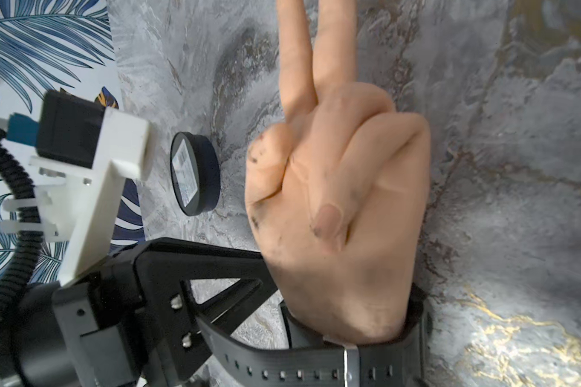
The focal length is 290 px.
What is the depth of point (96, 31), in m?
0.539
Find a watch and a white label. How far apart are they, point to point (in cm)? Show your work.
Watch: pixel (323, 369), depth ≈ 10.9 cm
White label: pixel (181, 165), depth ≈ 29.8 cm
Offset across the image ≈ 17.9 cm
Depth offset = 29.8 − 10.9 = 18.9 cm
Distance = √(offset across the image² + depth offset²) = √(17.9² + 18.9²) = 26.0 cm
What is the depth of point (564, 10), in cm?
9.4
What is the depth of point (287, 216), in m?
0.125
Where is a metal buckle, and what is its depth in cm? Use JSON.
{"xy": [349, 349], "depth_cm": 10.7}
